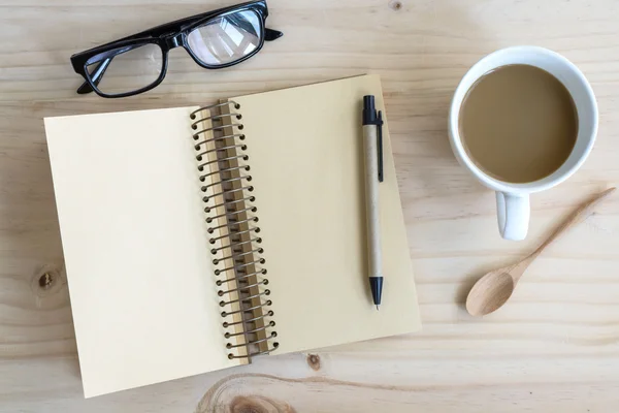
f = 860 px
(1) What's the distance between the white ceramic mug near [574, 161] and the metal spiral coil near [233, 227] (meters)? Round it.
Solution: 0.22 m
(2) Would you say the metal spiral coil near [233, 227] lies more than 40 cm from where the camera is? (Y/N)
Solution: Y
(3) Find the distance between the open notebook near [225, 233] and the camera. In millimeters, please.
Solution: 571 mm
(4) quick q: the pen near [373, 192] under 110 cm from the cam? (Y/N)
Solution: Y
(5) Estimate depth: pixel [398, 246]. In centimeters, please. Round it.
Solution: 57 cm
